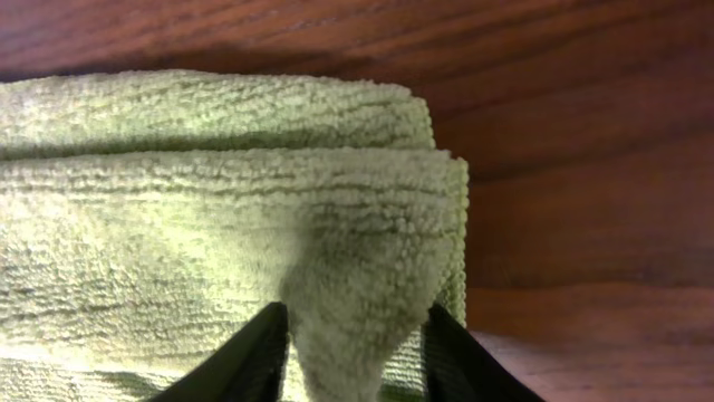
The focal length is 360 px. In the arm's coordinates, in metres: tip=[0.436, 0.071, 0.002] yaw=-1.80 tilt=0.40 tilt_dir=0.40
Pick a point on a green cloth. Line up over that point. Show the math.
Green cloth: pixel (214, 194)
Going straight down, the gripper lands at: (352, 332)
Gap right in the picture: about -0.031 m
Gap up in the picture: about 0.037 m
Picture right, in the arm's axes = (cos(yaw), sin(yaw)) = (cos(-1.80), sin(-1.80)) = (-0.227, -0.974)
Picture up, in the arm's axes = (-sin(yaw), cos(yaw)) = (0.974, -0.227)
Move = gap right * picture right + gap up * picture up = -0.031 * (-0.227, -0.974) + 0.037 * (0.974, -0.227) = (0.043, 0.022) m
Target = tip + move = (0.436, 0.071) + (0.043, 0.022) = (0.479, 0.093) m
Length of the move = sqrt(0.043^2 + 0.022^2) = 0.048 m
Lined up before moving (within 0.02 m)? 0.048 >= 0.02, so no
